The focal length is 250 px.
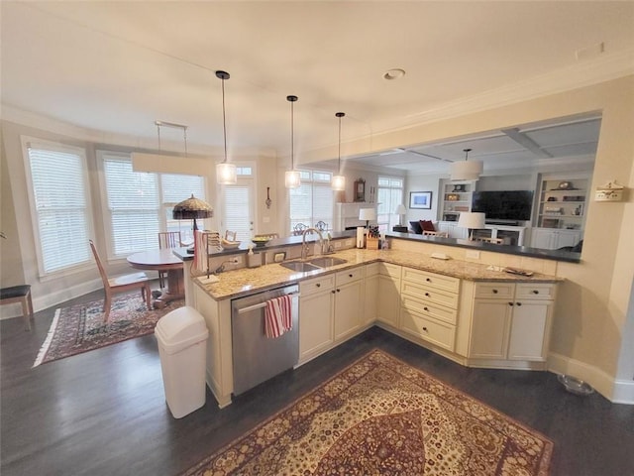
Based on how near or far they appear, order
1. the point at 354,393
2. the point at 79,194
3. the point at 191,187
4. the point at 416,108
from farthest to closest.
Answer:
1. the point at 191,187
2. the point at 79,194
3. the point at 416,108
4. the point at 354,393

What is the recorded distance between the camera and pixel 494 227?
286 inches

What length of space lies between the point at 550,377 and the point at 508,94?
8.92 feet

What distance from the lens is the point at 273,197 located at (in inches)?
234

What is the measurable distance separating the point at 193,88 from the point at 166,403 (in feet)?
9.58

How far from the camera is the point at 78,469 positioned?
60.5 inches

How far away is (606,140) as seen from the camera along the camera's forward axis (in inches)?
81.4

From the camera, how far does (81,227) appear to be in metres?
4.28

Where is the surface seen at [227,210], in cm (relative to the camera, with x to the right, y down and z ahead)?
(-202, -61, 575)

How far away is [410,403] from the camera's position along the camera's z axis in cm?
206

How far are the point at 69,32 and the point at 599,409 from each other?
16.0ft

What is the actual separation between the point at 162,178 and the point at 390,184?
6.64 meters

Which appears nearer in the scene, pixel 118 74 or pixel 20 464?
pixel 20 464

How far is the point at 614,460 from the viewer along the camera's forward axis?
5.34 feet

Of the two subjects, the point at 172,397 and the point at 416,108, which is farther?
the point at 416,108

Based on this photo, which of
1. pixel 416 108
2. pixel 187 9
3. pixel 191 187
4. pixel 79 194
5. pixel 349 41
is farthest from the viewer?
pixel 191 187

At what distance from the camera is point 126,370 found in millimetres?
2434

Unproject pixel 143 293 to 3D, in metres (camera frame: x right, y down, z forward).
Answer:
(-2.71, 0.86, 3.98)

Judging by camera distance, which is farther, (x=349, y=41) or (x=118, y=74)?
(x=118, y=74)

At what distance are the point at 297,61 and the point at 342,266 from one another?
193 cm

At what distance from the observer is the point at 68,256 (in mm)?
4105

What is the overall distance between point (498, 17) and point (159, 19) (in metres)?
2.12

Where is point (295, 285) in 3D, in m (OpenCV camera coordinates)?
(-0.19, 0.43, 2.32)
